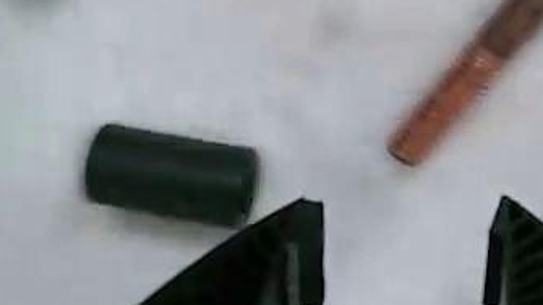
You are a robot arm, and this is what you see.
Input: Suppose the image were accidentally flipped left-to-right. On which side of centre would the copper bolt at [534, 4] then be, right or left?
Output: left
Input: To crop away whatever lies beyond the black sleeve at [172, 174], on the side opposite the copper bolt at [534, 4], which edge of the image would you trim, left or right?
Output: left
